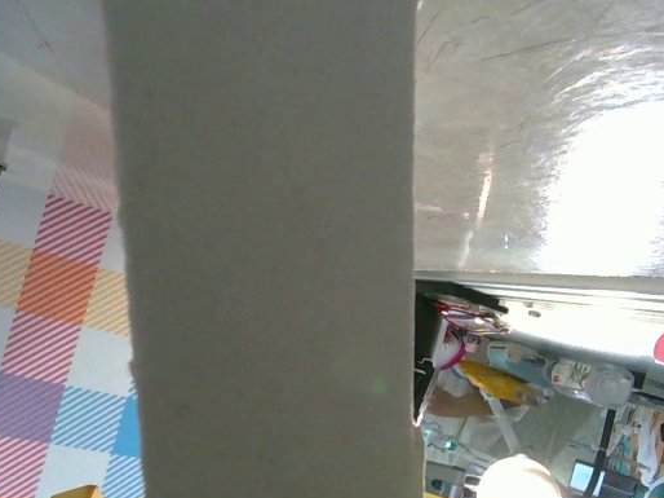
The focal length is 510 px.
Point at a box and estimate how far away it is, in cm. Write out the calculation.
Location: (268, 259)
Edge pixels: (129, 311), (412, 309)
Size in pixels = √((412 − 129)² + (311 − 309)²) = 283 px
Physical size ≈ 2.9 cm
Depth = focal length × physical size / size in pixels = 510 × 2.9 / 283 = 5.2 cm
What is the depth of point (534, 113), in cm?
11.4
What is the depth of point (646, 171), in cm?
12.6
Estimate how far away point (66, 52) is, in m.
0.15
